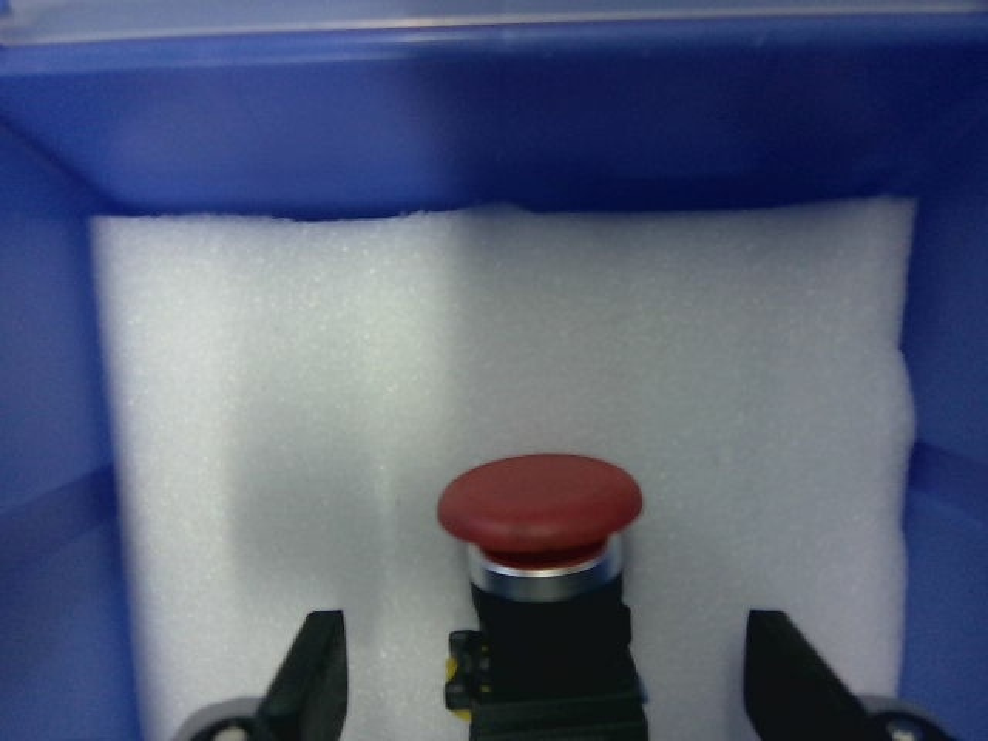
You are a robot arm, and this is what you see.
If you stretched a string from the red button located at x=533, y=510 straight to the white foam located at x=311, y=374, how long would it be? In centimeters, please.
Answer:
6.0 cm
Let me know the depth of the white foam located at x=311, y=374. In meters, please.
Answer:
0.153 m
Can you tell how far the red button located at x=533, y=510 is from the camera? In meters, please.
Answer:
0.123 m
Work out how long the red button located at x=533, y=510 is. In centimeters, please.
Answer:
3.7 cm
